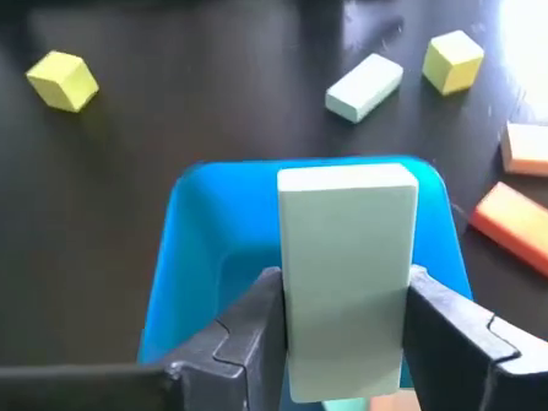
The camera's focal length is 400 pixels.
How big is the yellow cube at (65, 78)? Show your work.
Physical size ≈ 4.7 cm
Edge pixels: (43, 101), (84, 60)
Size in the image = √((84 - 43)² + (101 - 60)²) = 58 px
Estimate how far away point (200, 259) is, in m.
0.208
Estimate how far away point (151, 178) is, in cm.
27.7
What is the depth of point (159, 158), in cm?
28.7
